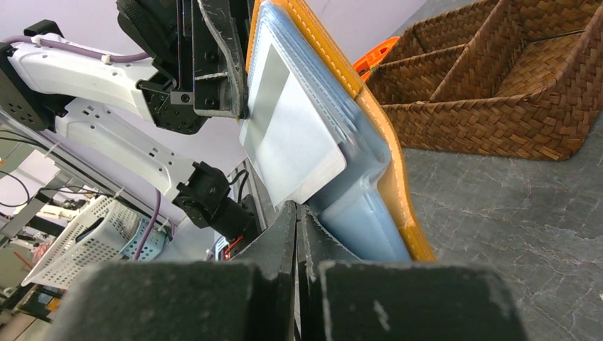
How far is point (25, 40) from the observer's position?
366 mm

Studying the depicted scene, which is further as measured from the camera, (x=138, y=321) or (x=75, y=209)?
(x=75, y=209)

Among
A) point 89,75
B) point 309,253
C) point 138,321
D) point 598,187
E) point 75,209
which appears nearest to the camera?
point 138,321

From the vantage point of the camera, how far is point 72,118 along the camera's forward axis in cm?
42.3

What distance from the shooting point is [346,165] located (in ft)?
0.316

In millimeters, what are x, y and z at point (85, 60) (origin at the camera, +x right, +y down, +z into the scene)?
(-246, -128, 350)

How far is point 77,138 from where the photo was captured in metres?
0.447

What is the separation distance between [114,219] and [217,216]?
39.7cm

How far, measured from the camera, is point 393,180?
9.4cm

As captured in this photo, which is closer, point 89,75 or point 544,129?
point 544,129

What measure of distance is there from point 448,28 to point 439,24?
1.5 cm

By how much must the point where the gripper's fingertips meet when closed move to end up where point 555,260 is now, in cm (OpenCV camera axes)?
(19.1, 4.9, 7.7)

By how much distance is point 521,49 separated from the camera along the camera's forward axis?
389 mm

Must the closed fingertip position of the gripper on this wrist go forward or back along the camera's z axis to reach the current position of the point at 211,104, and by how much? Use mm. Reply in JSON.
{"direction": "forward", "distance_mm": 59}

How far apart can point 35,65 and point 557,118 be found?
53.5 cm

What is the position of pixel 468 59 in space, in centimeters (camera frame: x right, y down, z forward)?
(18.7, -12.5, 34.0)

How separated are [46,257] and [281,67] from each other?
100.2 centimetres

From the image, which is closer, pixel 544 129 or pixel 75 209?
pixel 544 129

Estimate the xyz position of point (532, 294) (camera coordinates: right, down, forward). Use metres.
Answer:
(0.169, 0.090, 0.221)

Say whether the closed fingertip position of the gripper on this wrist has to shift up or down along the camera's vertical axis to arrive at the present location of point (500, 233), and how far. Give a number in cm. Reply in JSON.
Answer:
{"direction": "down", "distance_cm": 3.7}

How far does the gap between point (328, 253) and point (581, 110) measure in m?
0.296

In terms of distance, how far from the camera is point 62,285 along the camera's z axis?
777 mm

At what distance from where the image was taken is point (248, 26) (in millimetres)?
186

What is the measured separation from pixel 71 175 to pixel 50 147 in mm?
79

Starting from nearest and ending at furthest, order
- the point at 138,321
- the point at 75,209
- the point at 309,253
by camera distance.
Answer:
the point at 138,321 → the point at 309,253 → the point at 75,209

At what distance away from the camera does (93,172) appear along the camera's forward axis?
74.6cm

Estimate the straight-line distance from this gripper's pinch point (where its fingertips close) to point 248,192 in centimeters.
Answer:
55.4
